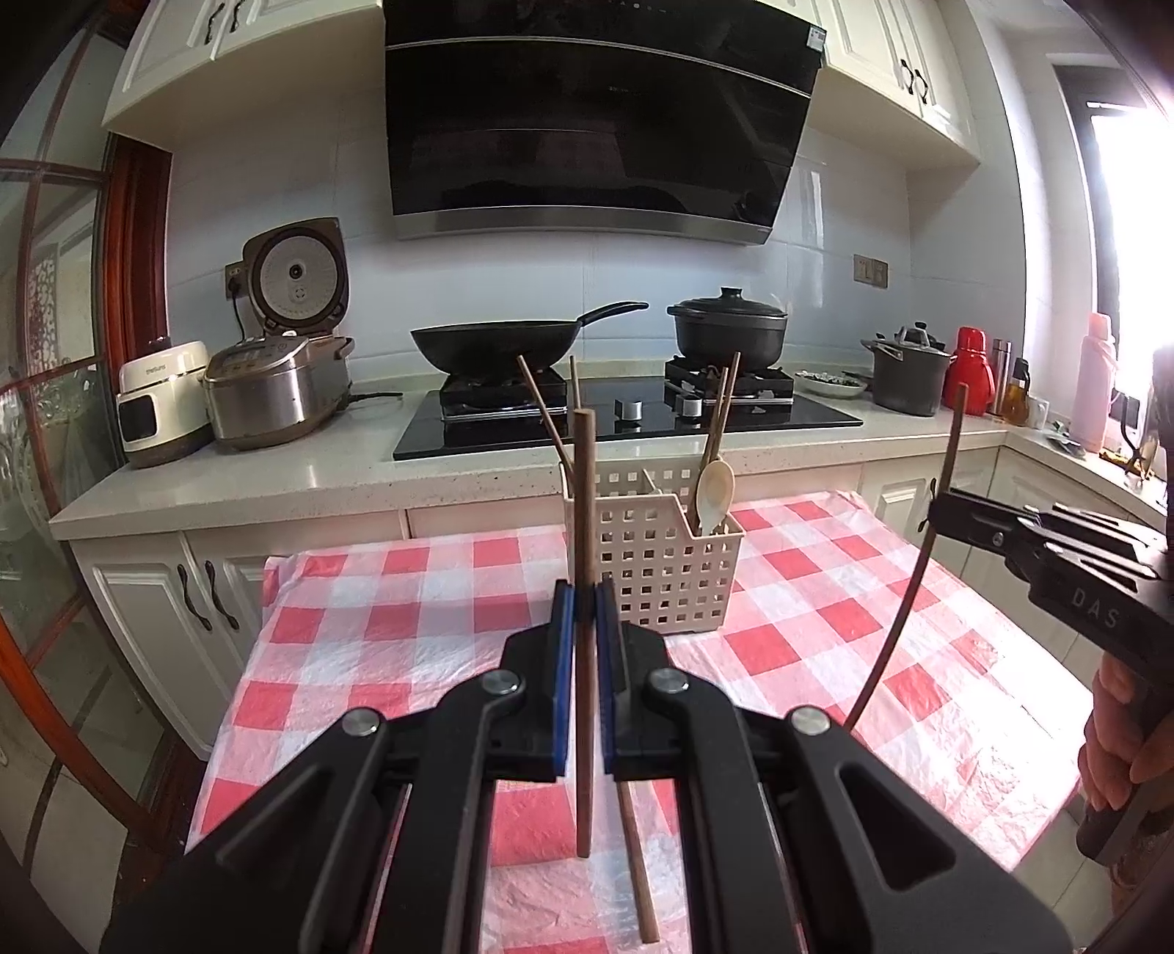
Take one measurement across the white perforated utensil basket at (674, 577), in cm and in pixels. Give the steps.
Real span ≈ 16.1 cm
Opposite edges: (665, 458), (674, 632)
Span in the image = sqrt((674 - 665)^2 + (632 - 458)^2) = 174 px
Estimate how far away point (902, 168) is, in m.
1.033
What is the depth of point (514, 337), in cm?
67.2
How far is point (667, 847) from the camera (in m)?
0.210
